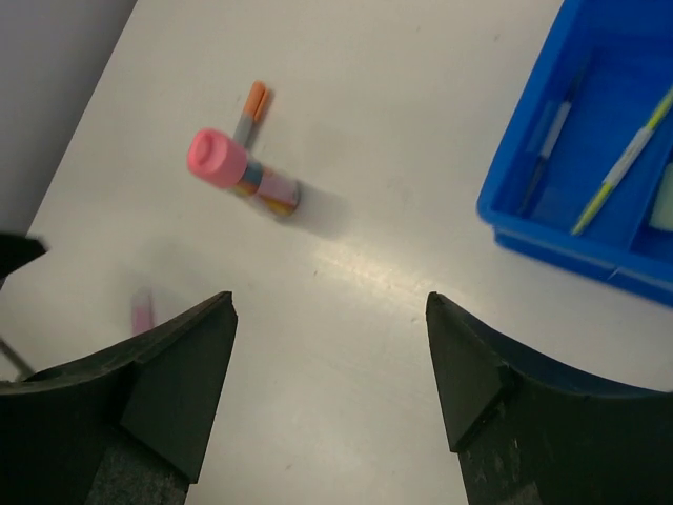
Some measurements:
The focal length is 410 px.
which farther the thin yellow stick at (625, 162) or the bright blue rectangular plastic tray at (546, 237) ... the thin yellow stick
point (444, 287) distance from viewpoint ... 0.351 m
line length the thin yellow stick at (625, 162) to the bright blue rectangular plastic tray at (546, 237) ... 0.119 m
